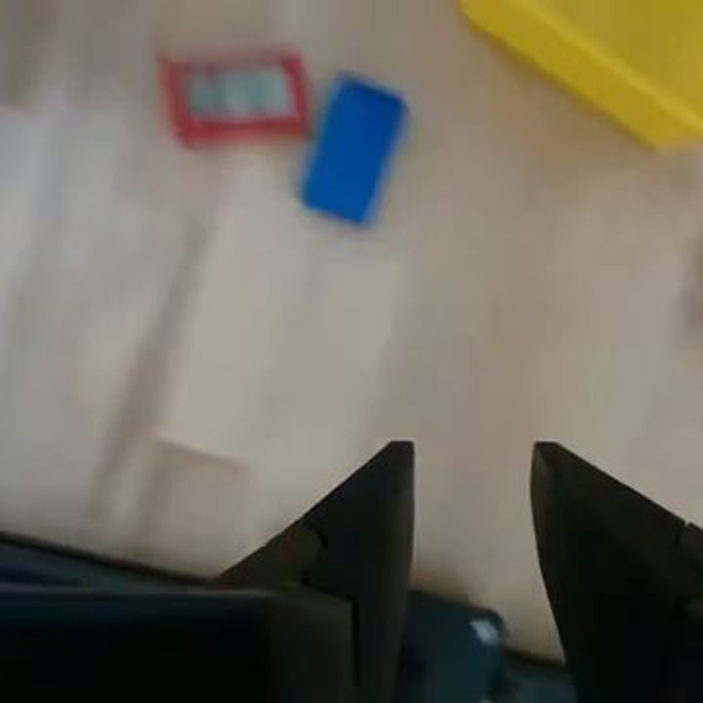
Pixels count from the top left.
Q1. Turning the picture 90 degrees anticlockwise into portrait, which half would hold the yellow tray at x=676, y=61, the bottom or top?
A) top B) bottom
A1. A

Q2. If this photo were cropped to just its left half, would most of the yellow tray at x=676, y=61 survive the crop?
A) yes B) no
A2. B

